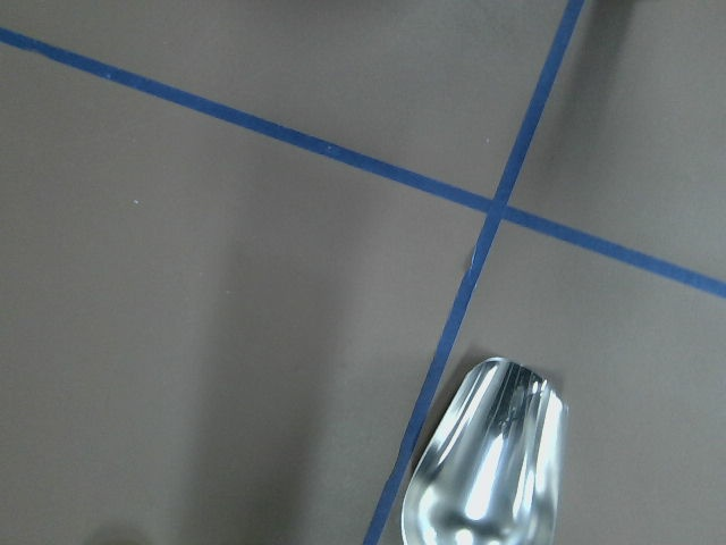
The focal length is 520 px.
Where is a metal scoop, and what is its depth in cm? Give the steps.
Location: (484, 481)
Opposite edges: (426, 448), (561, 462)
Span in the image = √((561 − 426)² + (462 − 448)²) = 136 px
True span ≈ 9.1 cm
Depth = focal length × true span ÷ span in the image = 520 × 9.1 ÷ 136 = 34.8 cm
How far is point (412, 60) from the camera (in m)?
0.35
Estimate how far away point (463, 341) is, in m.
0.36
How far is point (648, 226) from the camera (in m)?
0.35
